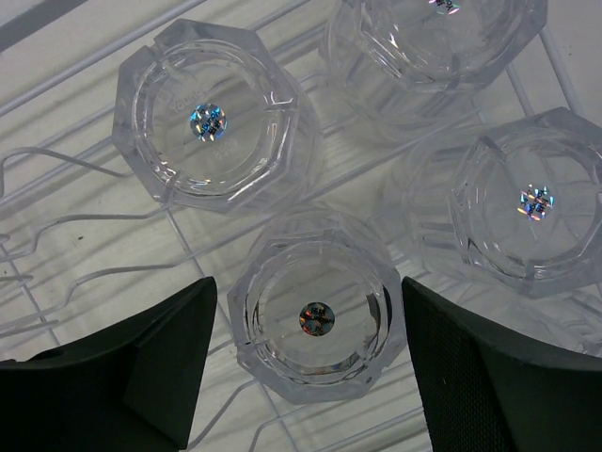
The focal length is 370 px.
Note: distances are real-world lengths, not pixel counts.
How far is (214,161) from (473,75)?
9.3 centimetres

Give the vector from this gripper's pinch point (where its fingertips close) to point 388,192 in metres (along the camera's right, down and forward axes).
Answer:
(0.053, -0.043, 0.088)

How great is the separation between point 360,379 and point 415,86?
0.107 meters

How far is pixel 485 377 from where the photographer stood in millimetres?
75

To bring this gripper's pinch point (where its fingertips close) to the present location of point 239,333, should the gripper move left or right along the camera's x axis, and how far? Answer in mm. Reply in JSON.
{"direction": "left", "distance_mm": 24}

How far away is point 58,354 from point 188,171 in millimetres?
75

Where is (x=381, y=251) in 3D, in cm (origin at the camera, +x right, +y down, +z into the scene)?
(4.7, 1.3, 24.1)

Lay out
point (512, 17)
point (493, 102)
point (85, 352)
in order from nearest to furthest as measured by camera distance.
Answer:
1. point (85, 352)
2. point (512, 17)
3. point (493, 102)

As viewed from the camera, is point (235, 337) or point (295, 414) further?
point (295, 414)

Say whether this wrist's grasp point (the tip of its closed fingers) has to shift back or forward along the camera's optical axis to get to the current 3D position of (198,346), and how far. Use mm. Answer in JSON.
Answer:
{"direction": "back", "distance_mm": 25}

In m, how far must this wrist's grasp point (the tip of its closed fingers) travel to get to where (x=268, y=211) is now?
0.101

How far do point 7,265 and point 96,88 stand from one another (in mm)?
137

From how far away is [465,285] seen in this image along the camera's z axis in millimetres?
242

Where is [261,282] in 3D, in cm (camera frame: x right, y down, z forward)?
(-1.7, 1.8, 13.4)

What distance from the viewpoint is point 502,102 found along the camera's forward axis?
22.7cm

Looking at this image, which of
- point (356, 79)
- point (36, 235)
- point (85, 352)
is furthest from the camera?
point (36, 235)

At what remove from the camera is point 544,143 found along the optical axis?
0.126 meters

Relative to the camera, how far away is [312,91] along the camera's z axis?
0.759 feet

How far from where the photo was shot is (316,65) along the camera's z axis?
0.752ft

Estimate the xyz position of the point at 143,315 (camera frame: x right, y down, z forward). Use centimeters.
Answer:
(-4.6, 2.3, 10.2)

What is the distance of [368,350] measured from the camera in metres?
0.137

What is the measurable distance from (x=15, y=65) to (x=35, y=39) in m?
0.022

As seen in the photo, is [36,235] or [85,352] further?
[36,235]

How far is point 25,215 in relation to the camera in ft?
0.817

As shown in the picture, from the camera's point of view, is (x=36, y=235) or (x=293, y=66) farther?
(x=36, y=235)

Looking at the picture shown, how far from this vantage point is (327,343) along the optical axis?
0.137m

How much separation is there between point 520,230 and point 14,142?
0.984 ft
